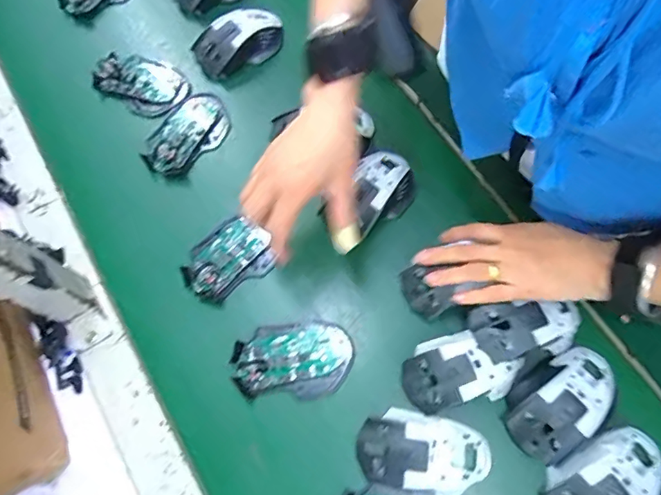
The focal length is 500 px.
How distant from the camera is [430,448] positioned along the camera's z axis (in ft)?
1.416

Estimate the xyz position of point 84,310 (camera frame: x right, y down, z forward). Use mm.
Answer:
(-249, 64, 521)

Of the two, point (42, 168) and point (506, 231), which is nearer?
point (506, 231)

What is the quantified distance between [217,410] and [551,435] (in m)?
0.307

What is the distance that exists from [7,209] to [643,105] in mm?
608

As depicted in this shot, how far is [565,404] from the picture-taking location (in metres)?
0.434

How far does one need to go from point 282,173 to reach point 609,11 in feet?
0.850

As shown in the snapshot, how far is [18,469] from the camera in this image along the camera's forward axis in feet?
1.409

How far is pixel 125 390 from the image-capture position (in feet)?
1.633

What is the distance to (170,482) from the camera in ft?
1.537

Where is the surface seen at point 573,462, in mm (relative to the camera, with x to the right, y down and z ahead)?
(209, 185, 425)

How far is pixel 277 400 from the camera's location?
486mm

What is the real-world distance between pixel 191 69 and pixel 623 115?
0.515 meters

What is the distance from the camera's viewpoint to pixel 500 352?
0.450 meters

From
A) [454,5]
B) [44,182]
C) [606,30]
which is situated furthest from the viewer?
[44,182]

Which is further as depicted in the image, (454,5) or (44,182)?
(44,182)

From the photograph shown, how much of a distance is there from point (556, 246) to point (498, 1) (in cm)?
24.9

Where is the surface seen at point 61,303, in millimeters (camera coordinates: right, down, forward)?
(-254, 53, 485)

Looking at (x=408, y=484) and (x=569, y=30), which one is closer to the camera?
(x=569, y=30)

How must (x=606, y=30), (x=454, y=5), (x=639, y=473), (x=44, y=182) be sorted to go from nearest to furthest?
(x=606, y=30)
(x=639, y=473)
(x=454, y=5)
(x=44, y=182)

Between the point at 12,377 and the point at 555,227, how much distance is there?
0.493 metres

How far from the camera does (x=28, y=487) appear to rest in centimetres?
47.4

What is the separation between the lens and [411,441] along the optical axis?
0.436 m
